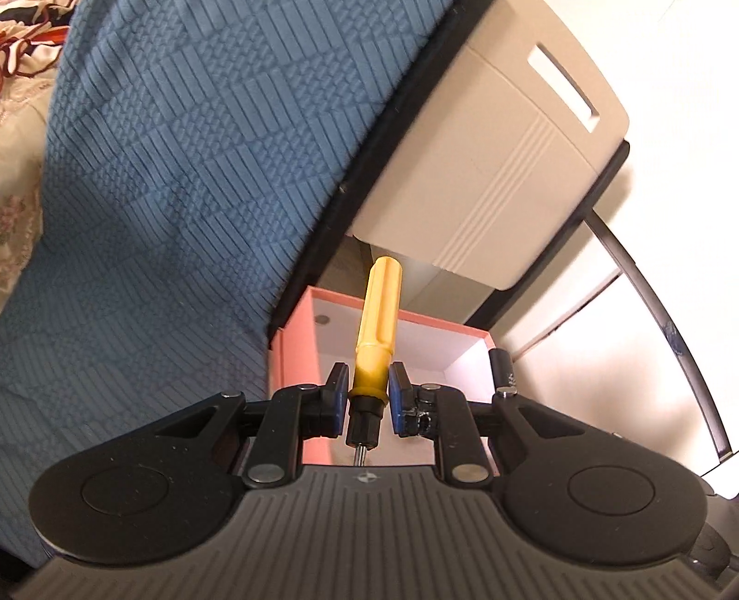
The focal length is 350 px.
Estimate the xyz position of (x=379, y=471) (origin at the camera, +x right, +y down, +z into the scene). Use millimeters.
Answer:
(2, 35, 61)

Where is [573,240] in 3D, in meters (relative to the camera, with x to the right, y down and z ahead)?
(0.381, -0.096, 0.566)

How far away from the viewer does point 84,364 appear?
28.0 centimetres

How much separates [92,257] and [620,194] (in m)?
0.84

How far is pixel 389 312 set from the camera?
15.3 cm

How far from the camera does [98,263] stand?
0.35 metres

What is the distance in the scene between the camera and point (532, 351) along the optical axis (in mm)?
605

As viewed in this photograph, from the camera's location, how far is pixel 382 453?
0.43 meters

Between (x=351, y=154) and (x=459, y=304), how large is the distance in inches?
18.14

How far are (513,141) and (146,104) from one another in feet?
1.32

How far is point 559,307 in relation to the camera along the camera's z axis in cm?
57.4

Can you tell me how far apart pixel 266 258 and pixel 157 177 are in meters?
0.17

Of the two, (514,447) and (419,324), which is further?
(419,324)

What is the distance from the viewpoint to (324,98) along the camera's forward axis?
0.29 metres

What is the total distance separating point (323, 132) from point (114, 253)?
1.007 ft

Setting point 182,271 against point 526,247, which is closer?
point 182,271

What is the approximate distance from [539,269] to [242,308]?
0.45 m

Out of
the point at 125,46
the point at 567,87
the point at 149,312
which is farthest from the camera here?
the point at 149,312

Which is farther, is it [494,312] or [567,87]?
[494,312]

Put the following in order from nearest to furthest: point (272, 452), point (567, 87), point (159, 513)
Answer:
point (159, 513) < point (272, 452) < point (567, 87)

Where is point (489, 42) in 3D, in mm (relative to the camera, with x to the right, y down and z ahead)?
(117, -246, 261)

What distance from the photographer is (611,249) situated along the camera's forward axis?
0.50 metres

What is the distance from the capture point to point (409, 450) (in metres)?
0.45
